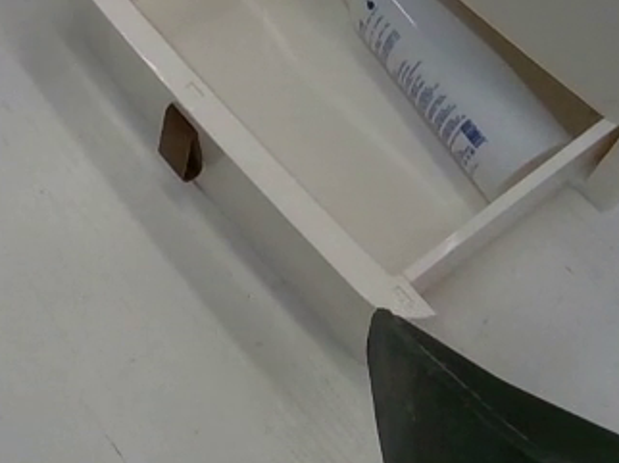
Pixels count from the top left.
* **the white tube left/right of gripper:** right
* **the drawer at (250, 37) left/right of gripper:** right
* **the white tube approach depth from the jaw tips:** 0.211 m
* **the drawer camera range:** 0.420 m
